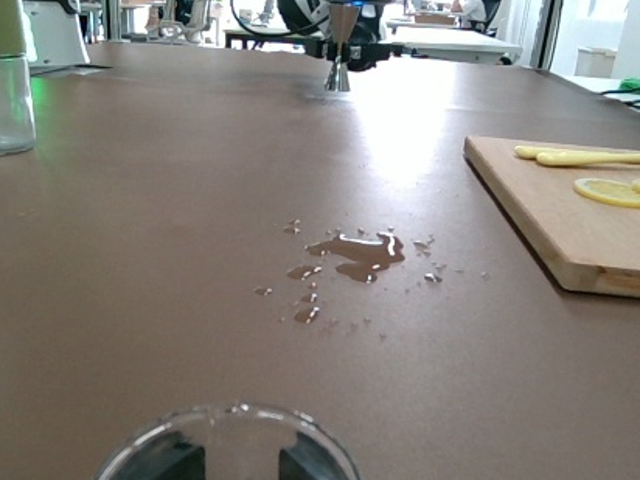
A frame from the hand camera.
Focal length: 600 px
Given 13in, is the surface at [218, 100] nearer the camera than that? no
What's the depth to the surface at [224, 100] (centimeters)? roughly 83.8cm
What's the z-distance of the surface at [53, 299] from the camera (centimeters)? roughly 28.4cm
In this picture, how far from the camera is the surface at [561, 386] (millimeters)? roughly 249mm
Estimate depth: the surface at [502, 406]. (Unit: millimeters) roughly 234mm
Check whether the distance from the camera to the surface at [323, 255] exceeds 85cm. no
